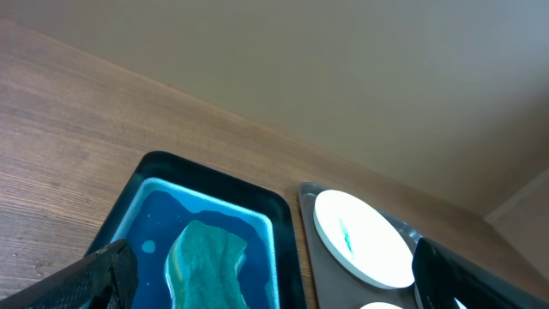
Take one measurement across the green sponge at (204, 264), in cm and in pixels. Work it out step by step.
True size: about 6.5 cm
Edges: (165, 264), (238, 264)
Size in pixels = 238 - 165 = 73 px
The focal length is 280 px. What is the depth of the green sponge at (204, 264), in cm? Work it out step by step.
Distance from the camera = focal length * true size / size in pixels = 280 * 6.5 / 73 = 24.9 cm
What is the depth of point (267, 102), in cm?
61.9
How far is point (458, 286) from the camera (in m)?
0.07
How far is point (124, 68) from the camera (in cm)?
53.3
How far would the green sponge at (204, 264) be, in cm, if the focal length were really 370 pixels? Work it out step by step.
Distance from the camera = focal length * true size / size in pixels = 370 * 6.5 / 73 = 32.9 cm
